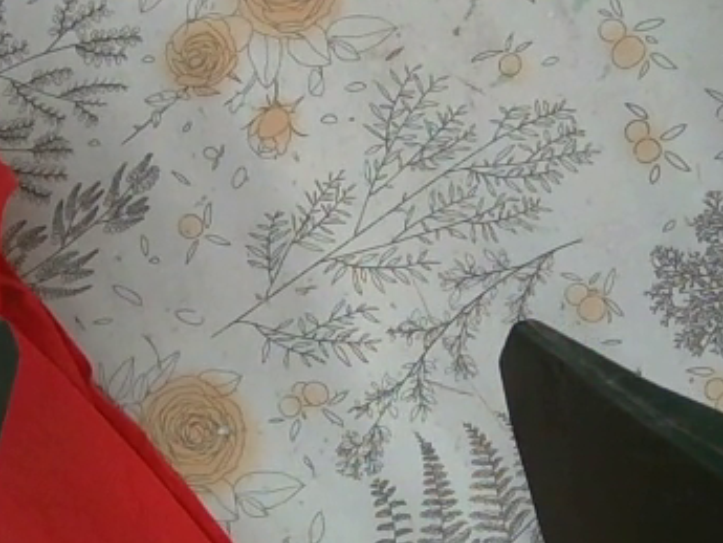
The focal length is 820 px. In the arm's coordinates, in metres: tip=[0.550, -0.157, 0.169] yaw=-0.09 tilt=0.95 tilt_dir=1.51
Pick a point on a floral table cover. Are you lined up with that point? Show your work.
Floral table cover: pixel (380, 40)
Going straight down, the gripper lands at: (280, 314)
Gap right in the image ≈ 0.037 m
Gap up in the image ≈ 0.101 m
Image right, in the arm's axes = (cos(yaw), sin(yaw)) = (cos(-0.09), sin(-0.09)) = (0.996, -0.090)
Image up, in the arm's axes = (-sin(yaw), cos(yaw)) = (0.090, 0.996)
Move = gap right × image right + gap up × image up = 0.037 × (0.996, -0.090) + 0.101 × (0.090, 0.996) = (0.046, 0.097) m
New position = tip + move = (0.550, -0.157) + (0.046, 0.097) = (0.596, -0.060) m
Distance to move = √(0.046² + 0.097²) = 0.107 m
Lined up (within 0.02 m)? 0.107 ≥ 0.02, so no
